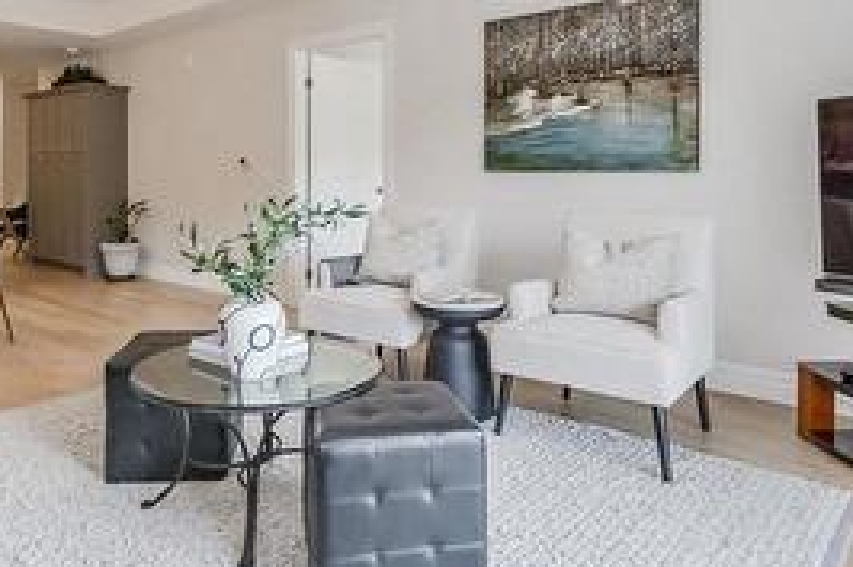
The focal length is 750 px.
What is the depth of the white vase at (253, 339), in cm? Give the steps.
Opposite edges: (253, 299), (253, 381)
Physical size: about 24.5 cm
Size in pixels = 381 - 299 = 82 px
Distance from the camera = focal length * physical size / size in pixels = 750 * 24.5 / 82 = 224.1 cm
